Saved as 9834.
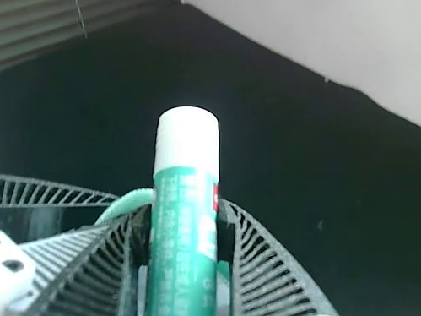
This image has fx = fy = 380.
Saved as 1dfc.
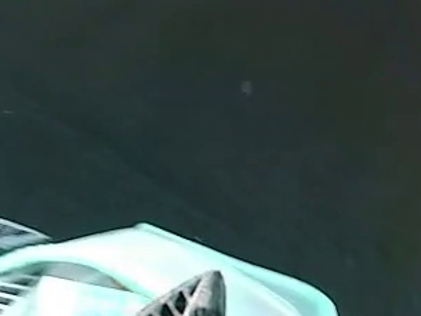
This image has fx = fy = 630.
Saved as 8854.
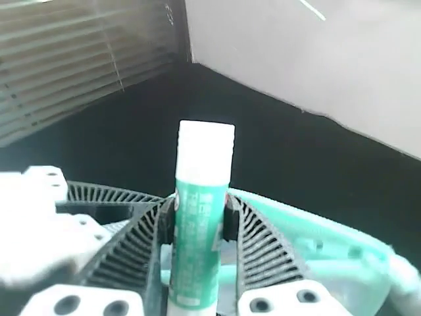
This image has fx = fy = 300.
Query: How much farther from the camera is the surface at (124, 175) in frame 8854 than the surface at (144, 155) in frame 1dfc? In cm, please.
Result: 6.8 centimetres.
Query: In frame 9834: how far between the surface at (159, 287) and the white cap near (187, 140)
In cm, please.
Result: 4.8 centimetres.
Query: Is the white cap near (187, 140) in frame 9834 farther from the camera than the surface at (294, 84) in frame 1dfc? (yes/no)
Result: No.
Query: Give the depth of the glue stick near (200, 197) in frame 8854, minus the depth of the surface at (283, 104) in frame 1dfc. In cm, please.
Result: -34.5 centimetres.
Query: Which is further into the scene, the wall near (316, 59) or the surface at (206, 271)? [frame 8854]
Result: The wall near (316, 59).
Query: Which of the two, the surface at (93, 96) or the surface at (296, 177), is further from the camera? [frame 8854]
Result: The surface at (93, 96).
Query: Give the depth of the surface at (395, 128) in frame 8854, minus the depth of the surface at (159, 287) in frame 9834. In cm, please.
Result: 34.6 centimetres.
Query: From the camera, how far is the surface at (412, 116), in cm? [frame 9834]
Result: 51.8 centimetres.
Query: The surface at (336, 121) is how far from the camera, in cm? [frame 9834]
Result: 52.1 centimetres.
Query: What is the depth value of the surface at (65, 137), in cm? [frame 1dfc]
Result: 45.9 centimetres.
